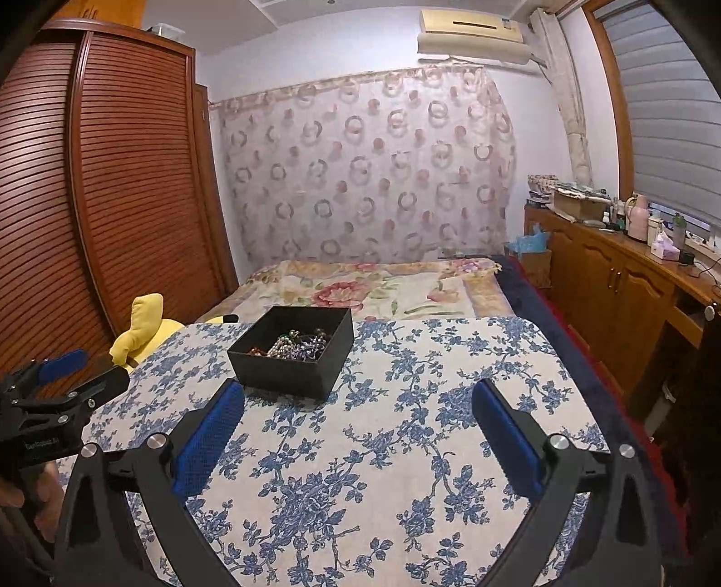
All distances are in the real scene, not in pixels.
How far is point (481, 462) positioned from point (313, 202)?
216.1 centimetres

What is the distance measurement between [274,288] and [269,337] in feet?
3.163

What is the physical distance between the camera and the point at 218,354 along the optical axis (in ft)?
1.361

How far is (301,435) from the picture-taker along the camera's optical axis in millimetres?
262

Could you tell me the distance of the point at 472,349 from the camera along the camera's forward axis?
0.363 meters

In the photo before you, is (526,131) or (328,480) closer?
(328,480)

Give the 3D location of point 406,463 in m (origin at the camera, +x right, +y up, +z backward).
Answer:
(0.042, -0.154, -0.219)

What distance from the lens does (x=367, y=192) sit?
205.4 centimetres

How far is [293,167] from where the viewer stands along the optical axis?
2.012 meters

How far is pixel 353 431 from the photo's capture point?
263 mm

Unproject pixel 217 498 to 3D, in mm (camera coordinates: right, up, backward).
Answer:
(-135, -191, -185)

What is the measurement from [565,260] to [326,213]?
1.778 m

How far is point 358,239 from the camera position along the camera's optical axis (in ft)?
7.255

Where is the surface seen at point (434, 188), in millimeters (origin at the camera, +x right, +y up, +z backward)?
(561, 799, -1979)

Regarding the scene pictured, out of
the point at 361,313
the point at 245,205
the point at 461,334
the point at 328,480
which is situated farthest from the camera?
the point at 245,205

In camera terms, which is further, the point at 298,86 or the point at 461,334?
the point at 298,86

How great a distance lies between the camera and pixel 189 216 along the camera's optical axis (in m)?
1.120

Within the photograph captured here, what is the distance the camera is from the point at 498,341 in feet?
1.214

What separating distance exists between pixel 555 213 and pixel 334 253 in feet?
5.656

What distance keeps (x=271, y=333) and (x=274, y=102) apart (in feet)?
7.130

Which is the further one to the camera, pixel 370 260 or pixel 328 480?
pixel 370 260

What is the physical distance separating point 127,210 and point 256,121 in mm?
1565

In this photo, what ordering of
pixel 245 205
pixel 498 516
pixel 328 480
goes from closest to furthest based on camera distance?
pixel 498 516, pixel 328 480, pixel 245 205
